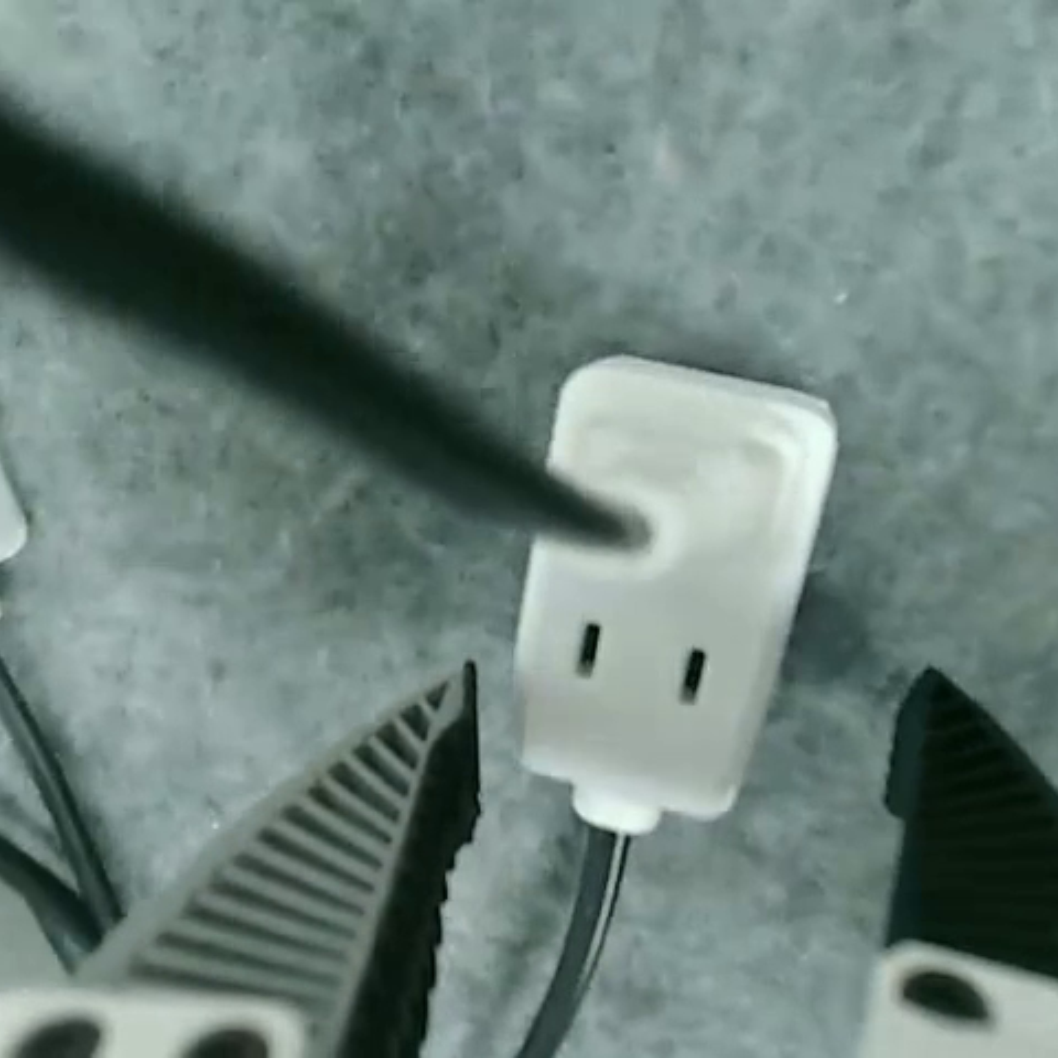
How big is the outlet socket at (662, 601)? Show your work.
Physical size ≈ 5.4 cm
Endpoints: (617, 828), (708, 374)
Size in the image = √((708 − 617)² + (828 − 374)²) = 463 px
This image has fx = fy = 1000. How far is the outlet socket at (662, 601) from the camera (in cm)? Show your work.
Distance from the camera = focal length × physical size ÷ size in the image = 1000 × 5.4 ÷ 463 = 11.7 cm
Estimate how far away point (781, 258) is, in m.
0.111
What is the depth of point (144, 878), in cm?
14.5
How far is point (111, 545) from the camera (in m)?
0.130
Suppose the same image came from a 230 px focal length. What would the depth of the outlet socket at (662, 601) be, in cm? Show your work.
Distance from the camera = focal length × physical size ÷ size in the image = 230 × 5.4 ÷ 463 = 2.7 cm
